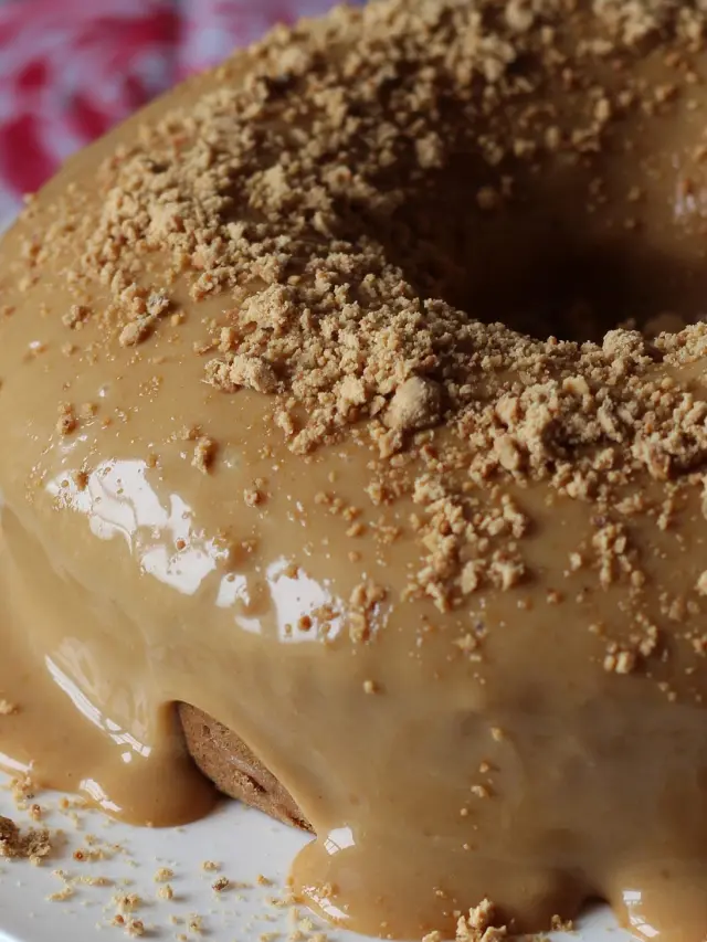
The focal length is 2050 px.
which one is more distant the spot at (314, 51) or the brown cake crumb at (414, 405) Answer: The spot at (314, 51)
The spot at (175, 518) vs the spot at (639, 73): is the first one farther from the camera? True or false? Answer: False
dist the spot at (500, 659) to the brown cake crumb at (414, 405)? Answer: 5.0 cm
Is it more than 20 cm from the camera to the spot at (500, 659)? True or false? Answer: True
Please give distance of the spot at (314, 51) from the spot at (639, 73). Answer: 8.0 cm
